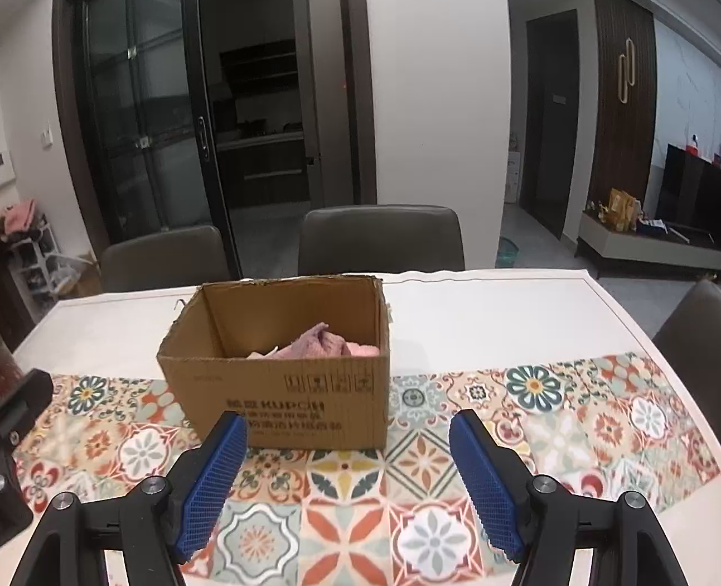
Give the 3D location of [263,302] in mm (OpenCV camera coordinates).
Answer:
(-125, 11, 431)

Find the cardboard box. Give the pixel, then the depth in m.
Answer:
[281,363], 0.293 m

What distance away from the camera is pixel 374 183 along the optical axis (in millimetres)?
1445

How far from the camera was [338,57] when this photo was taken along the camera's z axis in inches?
51.60

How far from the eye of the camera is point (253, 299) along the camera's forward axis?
1.410 feet

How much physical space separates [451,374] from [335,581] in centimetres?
32.2

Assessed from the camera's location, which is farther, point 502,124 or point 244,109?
point 244,109

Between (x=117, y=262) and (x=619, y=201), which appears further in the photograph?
(x=619, y=201)

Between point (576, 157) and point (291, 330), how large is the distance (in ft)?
9.46

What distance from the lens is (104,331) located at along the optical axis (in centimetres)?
59.8

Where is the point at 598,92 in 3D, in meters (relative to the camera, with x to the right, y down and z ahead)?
(1.746, -1.517, 1.756)

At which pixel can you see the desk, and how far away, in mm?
[482,307], 614 mm

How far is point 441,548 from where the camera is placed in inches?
10.45

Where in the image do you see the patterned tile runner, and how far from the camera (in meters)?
[342,497], 0.323 meters

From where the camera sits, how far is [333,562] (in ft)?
0.85

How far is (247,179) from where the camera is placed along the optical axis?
3.29 m

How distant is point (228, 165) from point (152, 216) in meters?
1.86

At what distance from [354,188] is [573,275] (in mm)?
1178

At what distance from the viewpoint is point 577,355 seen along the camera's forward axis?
19.17 inches

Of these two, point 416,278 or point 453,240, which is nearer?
point 416,278
